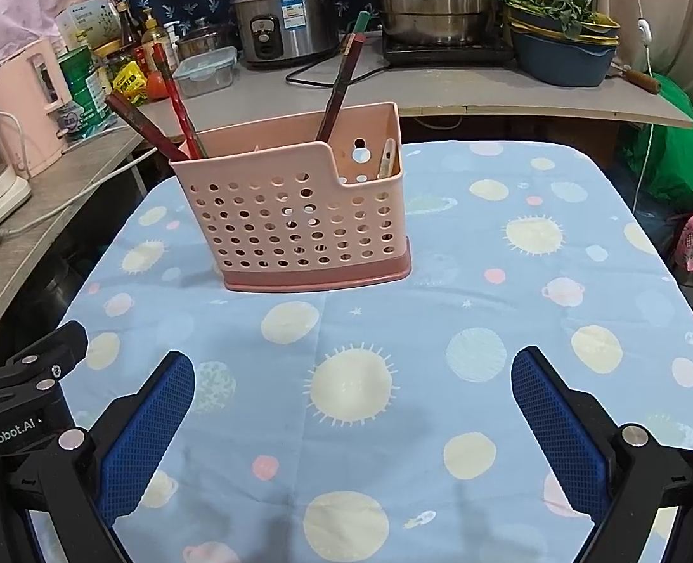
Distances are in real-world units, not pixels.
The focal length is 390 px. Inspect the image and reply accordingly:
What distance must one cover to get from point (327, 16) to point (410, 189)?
0.60 metres

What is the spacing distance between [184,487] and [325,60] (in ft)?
2.90

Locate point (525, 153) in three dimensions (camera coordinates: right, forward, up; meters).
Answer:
(0.251, 0.487, 0.175)

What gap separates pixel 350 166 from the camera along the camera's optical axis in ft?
1.11

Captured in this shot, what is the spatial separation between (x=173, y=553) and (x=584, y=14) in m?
0.91

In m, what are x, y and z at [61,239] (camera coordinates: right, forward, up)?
(-0.516, 0.572, 0.063)

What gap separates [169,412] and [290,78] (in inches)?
31.37

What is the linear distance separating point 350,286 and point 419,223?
0.11m

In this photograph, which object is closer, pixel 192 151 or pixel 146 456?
pixel 146 456

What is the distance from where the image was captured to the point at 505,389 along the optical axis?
263mm

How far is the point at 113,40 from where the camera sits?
0.88 metres

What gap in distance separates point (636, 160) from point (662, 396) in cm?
73.6

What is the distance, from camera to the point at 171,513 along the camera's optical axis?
0.750 feet

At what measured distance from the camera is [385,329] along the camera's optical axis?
0.32 meters

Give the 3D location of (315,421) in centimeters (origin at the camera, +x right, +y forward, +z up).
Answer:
(-2.3, 27.3, -10.2)

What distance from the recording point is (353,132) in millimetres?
316

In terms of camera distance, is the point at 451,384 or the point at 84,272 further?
the point at 84,272

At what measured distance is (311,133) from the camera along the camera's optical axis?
0.32m

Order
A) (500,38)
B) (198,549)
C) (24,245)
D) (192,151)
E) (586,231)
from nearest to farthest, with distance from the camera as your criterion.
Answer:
(198,549) < (192,151) < (586,231) < (24,245) < (500,38)

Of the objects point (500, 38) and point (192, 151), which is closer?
point (192, 151)

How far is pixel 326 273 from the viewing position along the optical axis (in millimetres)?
352

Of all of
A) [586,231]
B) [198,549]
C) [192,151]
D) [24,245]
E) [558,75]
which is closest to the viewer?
[198,549]

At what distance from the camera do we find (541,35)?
1.758ft
